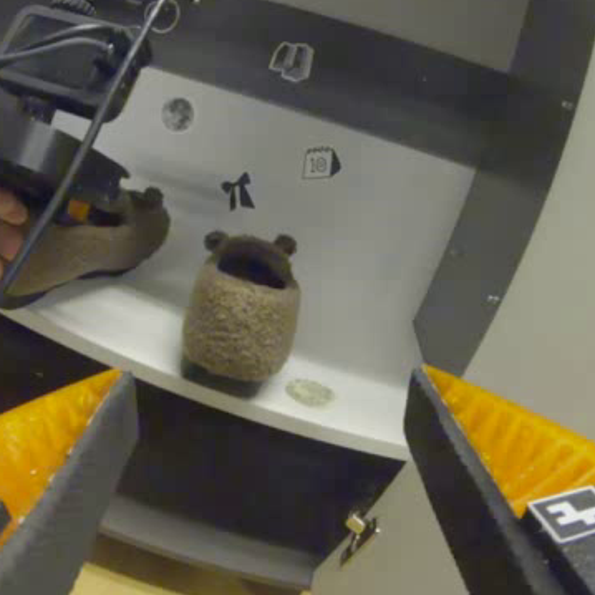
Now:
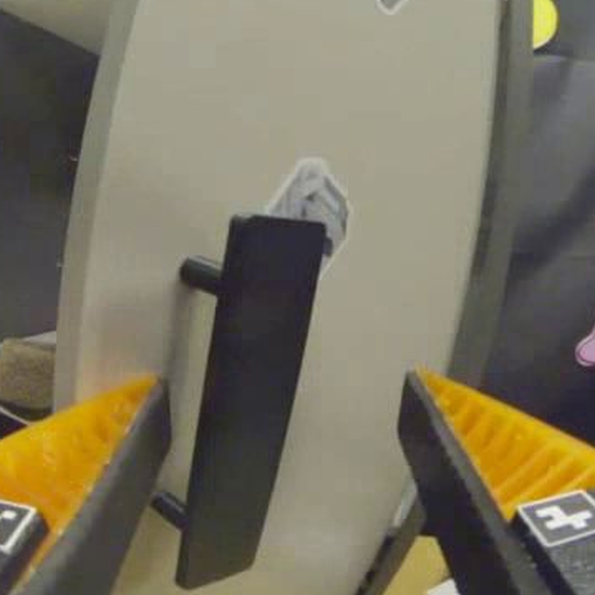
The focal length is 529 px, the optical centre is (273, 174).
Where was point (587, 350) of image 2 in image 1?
hidden
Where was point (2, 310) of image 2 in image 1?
out of view
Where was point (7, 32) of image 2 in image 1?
out of view
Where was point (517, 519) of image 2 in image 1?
on the gripper
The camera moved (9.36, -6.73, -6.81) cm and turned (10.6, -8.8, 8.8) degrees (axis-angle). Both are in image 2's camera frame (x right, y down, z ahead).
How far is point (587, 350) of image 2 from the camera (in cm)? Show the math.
In image 1: hidden, so can't triangulate
Depth by eye ≈ 68.3 cm
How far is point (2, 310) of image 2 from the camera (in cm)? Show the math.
In image 1: out of view, so can't triangulate
Depth by eye ≈ 56.3 cm
